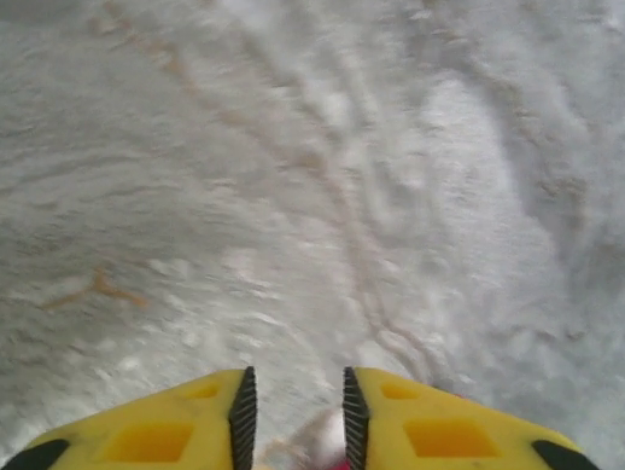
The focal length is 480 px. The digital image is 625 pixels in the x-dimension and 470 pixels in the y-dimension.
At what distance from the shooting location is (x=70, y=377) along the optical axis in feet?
0.316

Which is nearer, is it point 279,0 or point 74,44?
point 74,44

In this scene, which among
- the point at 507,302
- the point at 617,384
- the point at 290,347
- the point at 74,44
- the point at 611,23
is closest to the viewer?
the point at 74,44

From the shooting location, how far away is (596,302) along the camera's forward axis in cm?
32.0

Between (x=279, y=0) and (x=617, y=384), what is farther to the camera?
(x=617, y=384)

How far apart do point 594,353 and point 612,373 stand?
56 millimetres

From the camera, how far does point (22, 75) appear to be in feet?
0.268

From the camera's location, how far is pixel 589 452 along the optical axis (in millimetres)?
358

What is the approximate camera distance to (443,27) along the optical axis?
0.163 m

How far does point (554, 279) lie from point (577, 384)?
0.325 feet

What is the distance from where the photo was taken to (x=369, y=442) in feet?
0.223

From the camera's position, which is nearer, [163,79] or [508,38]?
[163,79]

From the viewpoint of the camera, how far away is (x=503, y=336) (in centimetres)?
23.2

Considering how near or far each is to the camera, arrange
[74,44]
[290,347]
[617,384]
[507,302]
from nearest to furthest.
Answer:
[74,44], [290,347], [507,302], [617,384]

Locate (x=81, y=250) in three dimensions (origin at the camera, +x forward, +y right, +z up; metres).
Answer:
(0.094, -0.047, -0.003)

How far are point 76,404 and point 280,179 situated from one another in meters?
0.070

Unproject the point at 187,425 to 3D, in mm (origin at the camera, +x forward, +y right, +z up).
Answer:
(69, -18, -28)

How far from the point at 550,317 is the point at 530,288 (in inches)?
1.50

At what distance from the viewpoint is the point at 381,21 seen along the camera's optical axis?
5.60 inches

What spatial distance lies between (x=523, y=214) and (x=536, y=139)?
36mm

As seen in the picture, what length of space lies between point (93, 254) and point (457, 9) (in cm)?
14.8

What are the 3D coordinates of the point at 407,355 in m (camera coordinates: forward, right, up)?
(0.178, 0.035, -0.044)

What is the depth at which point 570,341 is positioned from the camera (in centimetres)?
29.6
